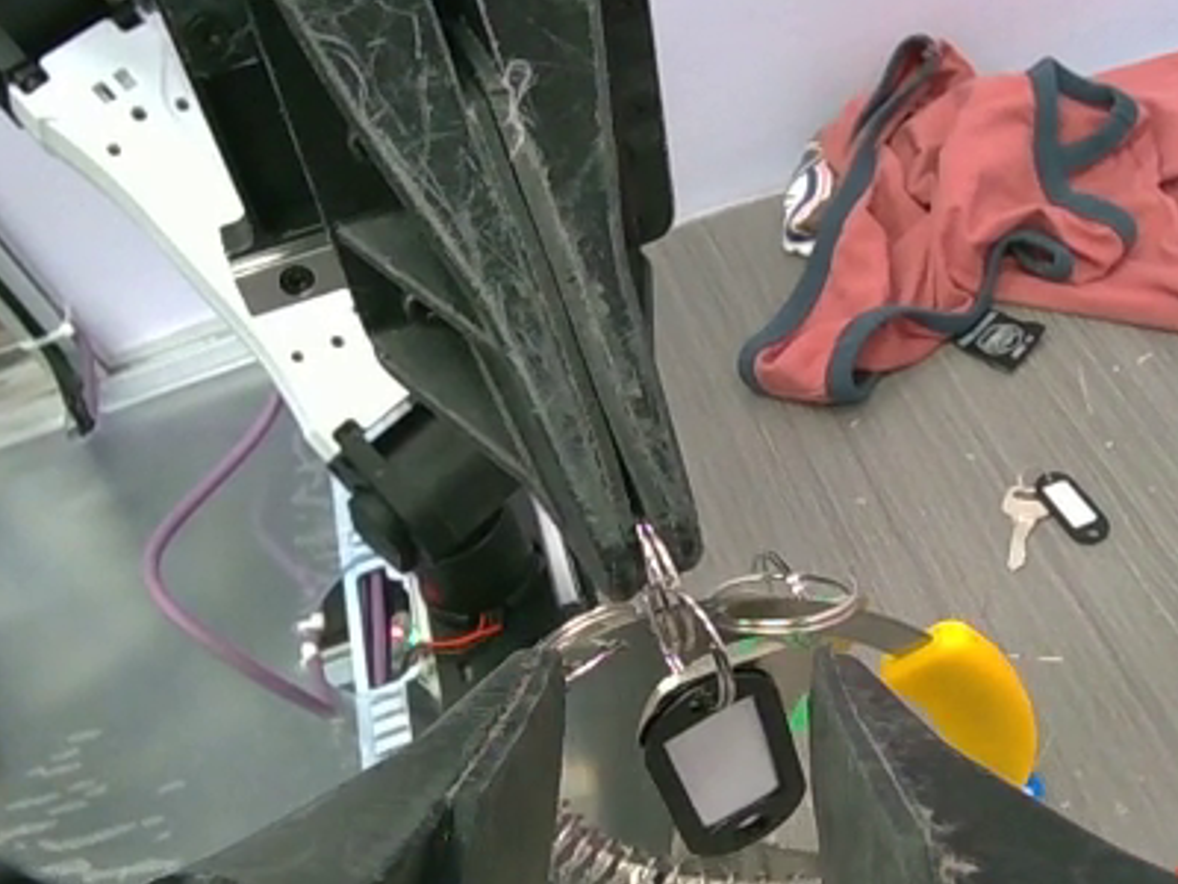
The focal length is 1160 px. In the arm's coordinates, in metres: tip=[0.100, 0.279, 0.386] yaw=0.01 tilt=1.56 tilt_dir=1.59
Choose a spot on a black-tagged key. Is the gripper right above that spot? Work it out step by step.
Black-tagged key: pixel (725, 767)
Spot straight below the gripper: (701, 731)
Error right in the picture ≈ 0.003 m
Error up in the picture ≈ -0.002 m
Picture right, in the arm's axes = (cos(yaw), sin(yaw)) = (cos(0.01), sin(0.01)) = (1.000, 0.010)
Picture up, in the arm's axes = (-sin(yaw), cos(yaw)) = (-0.010, 1.000)
Move = error right · picture right + error up · picture up = 0.003 · (1.000, 0.010) + (-0.002) · (-0.010, 1.000) = (0.003, -0.002) m
Goal = tip + move = (0.100, 0.279) + (0.003, -0.002) = (0.103, 0.277) m
Length of the move = √(0.003² + (-0.002)²) = 0.004 m
Lined up (within 0.02 m)? 0.004 < 0.02, so yes
